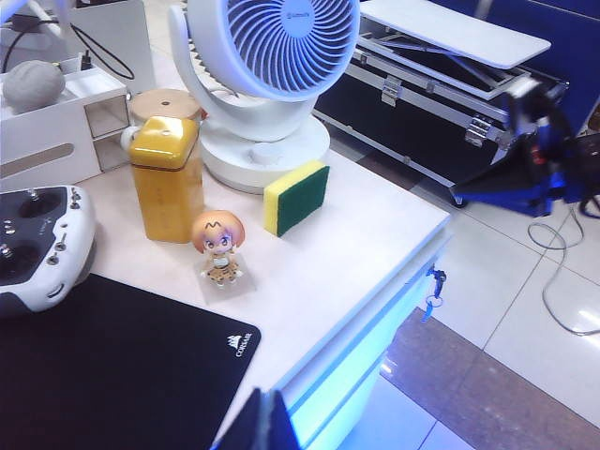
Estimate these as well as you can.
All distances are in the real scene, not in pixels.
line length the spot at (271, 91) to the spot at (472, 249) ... 137.9 cm.
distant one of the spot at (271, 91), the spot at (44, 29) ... The spot at (44, 29).
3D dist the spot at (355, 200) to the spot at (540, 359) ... 105.4 cm.
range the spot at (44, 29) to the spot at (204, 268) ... 43.3 cm.
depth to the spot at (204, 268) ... 47.2 cm.
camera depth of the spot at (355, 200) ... 64.7 cm.
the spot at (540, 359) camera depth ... 133.7 cm.
